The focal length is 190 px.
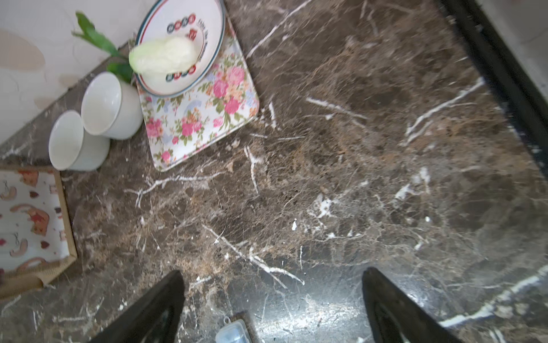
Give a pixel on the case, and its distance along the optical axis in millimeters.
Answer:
(233, 330), 256 millimeters

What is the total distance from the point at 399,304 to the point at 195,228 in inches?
11.73

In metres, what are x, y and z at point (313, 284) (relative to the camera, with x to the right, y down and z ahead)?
(0.052, 0.135, 0.244)

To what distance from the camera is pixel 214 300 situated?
28.6 centimetres

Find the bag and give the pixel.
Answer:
(32, 226)

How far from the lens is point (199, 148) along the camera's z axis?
12.12 inches

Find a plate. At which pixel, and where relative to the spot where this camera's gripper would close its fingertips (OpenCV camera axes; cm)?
(207, 45), offset (-11.2, -25.0, 23.4)

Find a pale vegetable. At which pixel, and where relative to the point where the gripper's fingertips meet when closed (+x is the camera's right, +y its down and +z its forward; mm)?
(166, 56), offset (-171, -220, 211)

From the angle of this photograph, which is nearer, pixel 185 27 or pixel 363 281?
pixel 363 281

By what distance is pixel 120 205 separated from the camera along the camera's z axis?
1.223ft

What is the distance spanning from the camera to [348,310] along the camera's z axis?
0.748ft

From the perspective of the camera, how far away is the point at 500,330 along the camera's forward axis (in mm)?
185

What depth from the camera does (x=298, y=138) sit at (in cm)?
27.1

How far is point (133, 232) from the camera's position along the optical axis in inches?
13.93

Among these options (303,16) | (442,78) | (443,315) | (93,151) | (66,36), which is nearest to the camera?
(443,315)

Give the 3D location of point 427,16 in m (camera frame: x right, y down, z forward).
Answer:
(0.188, -0.175, 0.234)

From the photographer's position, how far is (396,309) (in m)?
0.070

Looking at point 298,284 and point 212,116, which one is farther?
point 212,116

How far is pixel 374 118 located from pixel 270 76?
16.0 centimetres

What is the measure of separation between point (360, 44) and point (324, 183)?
180mm

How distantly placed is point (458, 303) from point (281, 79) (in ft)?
1.062
